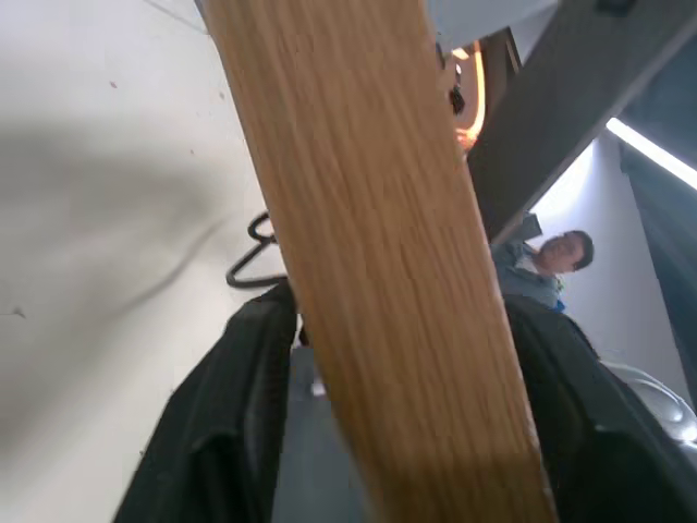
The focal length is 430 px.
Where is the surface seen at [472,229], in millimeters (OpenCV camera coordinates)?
(22, -6, 75)

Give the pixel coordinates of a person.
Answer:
(550, 267)

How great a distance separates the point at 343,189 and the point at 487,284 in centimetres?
3.0

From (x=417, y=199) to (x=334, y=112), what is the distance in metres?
0.022

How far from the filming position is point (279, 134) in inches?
3.11

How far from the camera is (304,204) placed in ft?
0.259

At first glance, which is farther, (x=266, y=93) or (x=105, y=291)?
(x=105, y=291)

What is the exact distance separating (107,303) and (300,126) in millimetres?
217

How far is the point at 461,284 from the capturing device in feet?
0.243

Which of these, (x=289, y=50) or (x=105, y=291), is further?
(x=105, y=291)

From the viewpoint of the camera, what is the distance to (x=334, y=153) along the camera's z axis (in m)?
0.078

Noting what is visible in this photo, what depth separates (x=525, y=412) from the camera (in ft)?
0.233

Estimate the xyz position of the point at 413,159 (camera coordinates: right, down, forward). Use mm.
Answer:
(12, -18, 76)

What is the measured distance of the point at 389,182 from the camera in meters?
0.077

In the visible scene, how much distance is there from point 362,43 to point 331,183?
2.5 cm

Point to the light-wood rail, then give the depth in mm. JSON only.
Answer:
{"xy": [380, 271], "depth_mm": 76}

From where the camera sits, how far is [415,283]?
75mm

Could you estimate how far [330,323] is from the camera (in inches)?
3.06
